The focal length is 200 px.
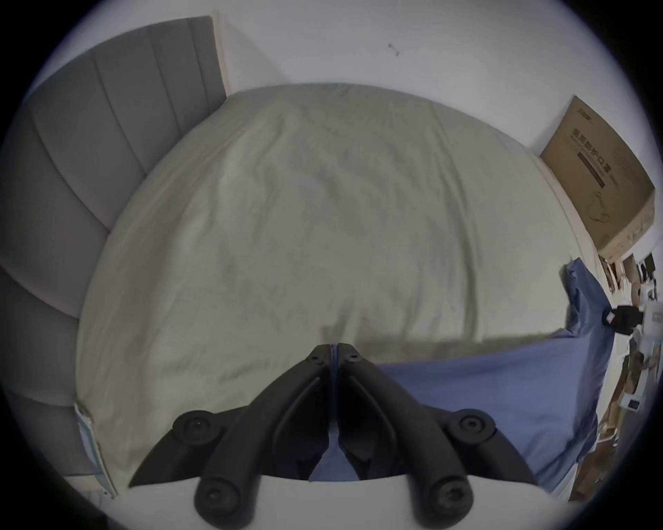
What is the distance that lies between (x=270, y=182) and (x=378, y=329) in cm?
21.1

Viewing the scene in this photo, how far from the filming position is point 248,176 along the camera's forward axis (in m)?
0.233

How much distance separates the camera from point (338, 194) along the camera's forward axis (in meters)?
0.220

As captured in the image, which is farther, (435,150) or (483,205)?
(435,150)

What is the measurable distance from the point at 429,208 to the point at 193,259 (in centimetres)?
28.2

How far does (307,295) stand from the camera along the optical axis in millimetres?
168

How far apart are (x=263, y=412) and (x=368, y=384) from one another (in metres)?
0.042

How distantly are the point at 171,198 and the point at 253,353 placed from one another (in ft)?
0.853

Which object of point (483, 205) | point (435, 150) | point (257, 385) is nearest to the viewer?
point (257, 385)

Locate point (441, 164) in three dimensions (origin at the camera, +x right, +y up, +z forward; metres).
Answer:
(0.185, 0.170, 0.269)

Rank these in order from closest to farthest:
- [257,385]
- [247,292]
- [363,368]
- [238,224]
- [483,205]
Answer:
[363,368] < [257,385] < [247,292] < [238,224] < [483,205]

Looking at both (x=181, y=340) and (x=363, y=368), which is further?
(x=181, y=340)

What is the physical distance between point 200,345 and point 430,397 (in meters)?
0.212

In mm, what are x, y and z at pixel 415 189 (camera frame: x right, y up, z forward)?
(110, 102, 232)

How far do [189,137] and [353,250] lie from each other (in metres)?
0.486

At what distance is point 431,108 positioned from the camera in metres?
0.428

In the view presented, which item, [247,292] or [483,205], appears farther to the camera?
[483,205]

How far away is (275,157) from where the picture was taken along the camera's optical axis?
25.1 cm

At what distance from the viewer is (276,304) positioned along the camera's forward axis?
16.4 centimetres

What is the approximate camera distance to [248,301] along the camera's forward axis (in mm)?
164

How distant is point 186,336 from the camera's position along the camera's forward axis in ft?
0.477

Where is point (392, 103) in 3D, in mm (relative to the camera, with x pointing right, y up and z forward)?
(165, 447, 401)

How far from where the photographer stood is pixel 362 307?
16.6 cm
